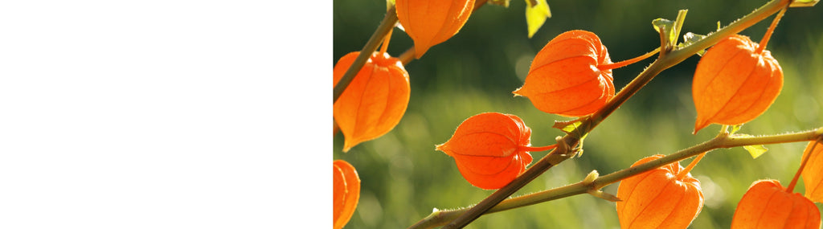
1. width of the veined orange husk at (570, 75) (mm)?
I'd say 41 mm.
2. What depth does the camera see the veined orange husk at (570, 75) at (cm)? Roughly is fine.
Somewhere near 56 cm.
